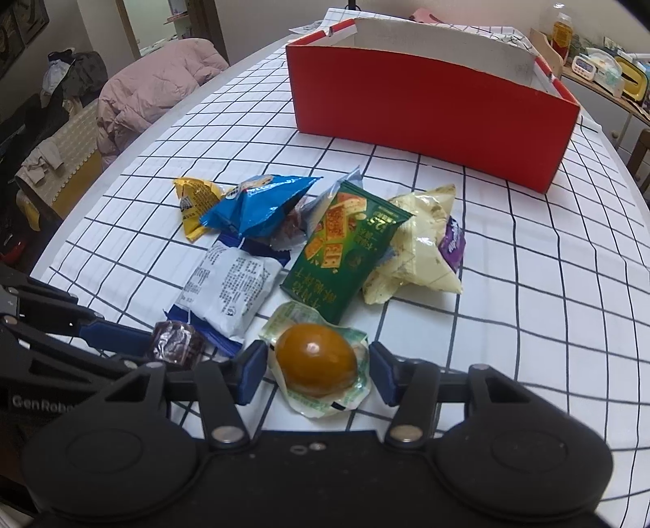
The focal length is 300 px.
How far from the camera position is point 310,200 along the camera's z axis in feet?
0.83

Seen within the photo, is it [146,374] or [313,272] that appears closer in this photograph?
[146,374]

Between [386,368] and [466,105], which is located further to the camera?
[466,105]

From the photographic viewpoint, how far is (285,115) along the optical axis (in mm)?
349

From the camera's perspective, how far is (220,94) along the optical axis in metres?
0.43

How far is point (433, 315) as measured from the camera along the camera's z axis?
0.18m

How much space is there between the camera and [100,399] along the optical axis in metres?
0.06

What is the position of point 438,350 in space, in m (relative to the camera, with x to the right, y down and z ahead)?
(0.073, 0.045, 0.172)

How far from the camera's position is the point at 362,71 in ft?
0.73

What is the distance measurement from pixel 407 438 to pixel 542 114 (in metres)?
0.27

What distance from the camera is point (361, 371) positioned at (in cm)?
13.8

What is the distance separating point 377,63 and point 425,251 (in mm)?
173

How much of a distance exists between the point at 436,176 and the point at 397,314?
0.15 meters

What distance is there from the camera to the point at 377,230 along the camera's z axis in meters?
0.17

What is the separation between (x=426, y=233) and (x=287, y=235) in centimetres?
9.6

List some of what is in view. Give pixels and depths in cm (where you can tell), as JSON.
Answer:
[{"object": "clear packet", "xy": [317, 362]}, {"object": "red open box", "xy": [427, 109], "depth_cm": 23.1}, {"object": "pale bag", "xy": [421, 243], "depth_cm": 17.5}]

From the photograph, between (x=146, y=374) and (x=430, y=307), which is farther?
(x=430, y=307)

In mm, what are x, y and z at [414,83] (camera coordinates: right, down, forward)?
(82, -167, 213)
